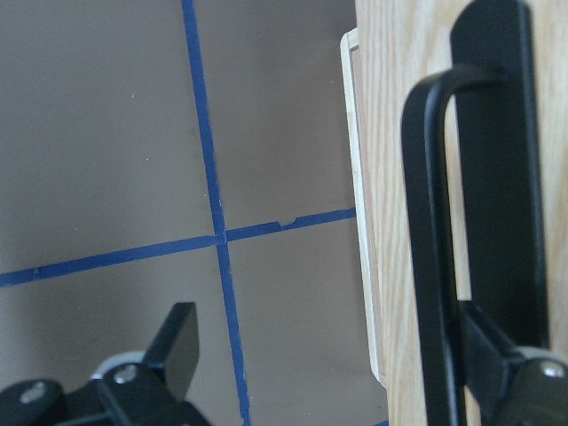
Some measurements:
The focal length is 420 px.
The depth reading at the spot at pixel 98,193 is 31.9 cm.
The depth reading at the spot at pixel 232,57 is 34.1 cm.
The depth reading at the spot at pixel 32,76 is 29.4 cm.
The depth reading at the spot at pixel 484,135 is 15.0 cm.
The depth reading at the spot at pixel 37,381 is 9.7 cm.
